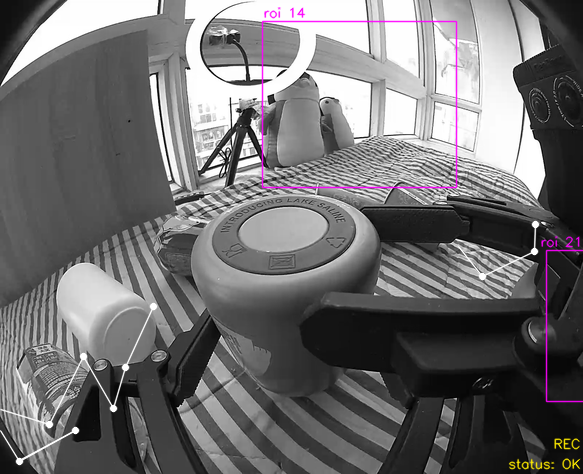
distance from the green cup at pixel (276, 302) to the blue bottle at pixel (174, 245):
7.1 inches
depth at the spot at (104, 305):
4.5 inches
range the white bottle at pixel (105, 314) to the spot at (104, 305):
0.3 inches
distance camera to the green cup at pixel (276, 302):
2.4 inches
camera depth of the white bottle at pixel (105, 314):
4.4 inches
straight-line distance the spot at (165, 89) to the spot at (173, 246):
15.6 inches
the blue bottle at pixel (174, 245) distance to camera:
7.9 inches
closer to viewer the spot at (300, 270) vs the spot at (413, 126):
The spot at (300, 270)
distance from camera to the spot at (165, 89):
13.2 inches
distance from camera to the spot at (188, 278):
9.2 inches
